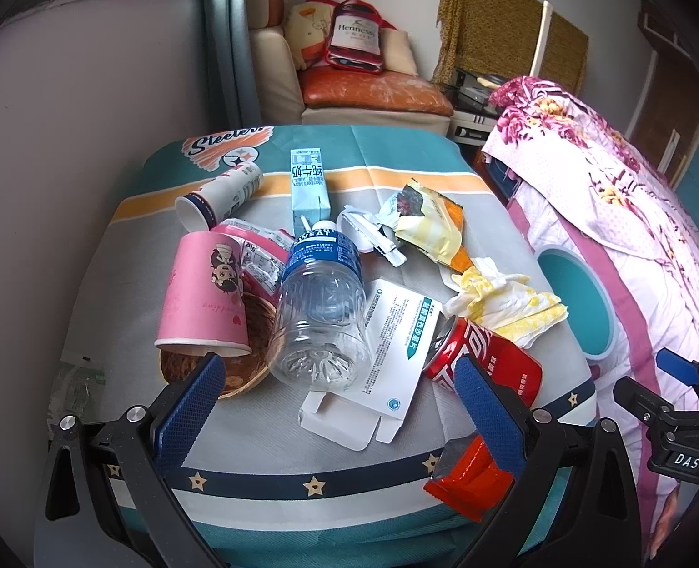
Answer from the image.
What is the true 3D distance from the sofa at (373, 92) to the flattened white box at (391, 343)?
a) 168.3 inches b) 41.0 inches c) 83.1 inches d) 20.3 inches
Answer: b)
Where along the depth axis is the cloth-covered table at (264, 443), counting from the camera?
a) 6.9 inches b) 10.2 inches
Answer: a)
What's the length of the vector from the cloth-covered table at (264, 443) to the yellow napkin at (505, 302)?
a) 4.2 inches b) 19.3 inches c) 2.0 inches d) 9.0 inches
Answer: d)
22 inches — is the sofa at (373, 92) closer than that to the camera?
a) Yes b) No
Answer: b)
